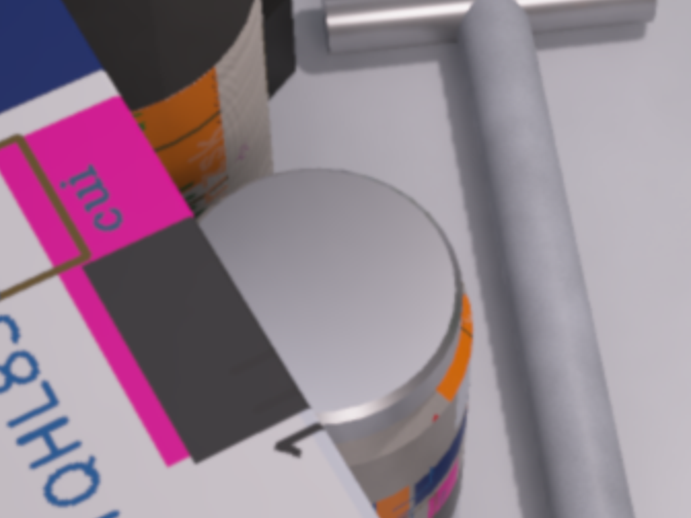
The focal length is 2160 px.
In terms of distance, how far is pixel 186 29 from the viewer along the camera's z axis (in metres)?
0.515

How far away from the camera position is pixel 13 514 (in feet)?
1.089

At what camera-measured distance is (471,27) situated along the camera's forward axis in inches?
27.85

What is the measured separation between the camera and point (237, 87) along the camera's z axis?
0.555 metres

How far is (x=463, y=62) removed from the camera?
2.328 feet

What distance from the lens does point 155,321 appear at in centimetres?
34.9

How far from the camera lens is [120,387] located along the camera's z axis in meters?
0.343
